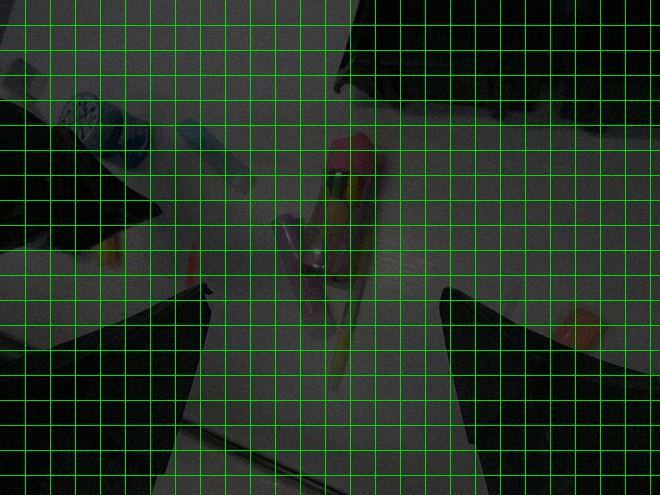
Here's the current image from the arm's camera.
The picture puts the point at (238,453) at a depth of 378 mm.
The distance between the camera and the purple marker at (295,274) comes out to 366 mm.
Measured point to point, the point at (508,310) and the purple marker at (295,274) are 181 mm apart.
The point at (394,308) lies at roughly 345 mm from the camera.
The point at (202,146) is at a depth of 431 mm.
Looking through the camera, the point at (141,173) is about 477 mm away.
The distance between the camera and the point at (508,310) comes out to 312 mm.
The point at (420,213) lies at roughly 349 mm from the camera.
